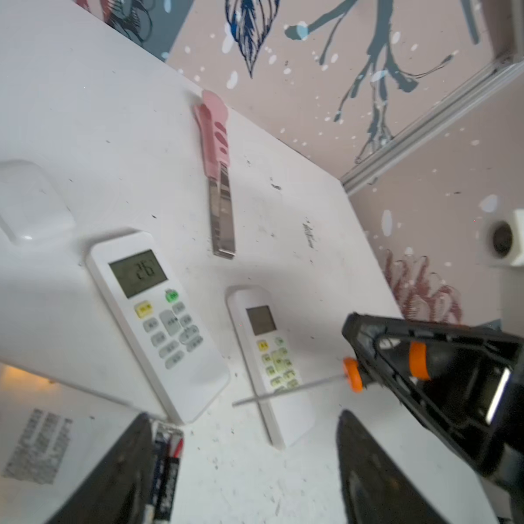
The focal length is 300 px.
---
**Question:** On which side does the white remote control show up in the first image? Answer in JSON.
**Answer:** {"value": "left"}

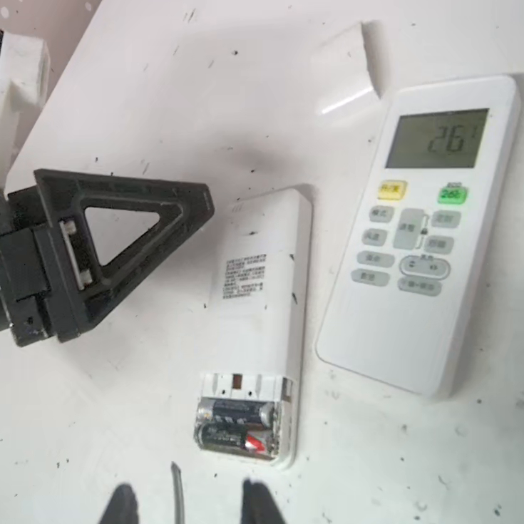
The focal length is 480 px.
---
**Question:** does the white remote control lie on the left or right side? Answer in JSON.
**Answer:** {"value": "right"}

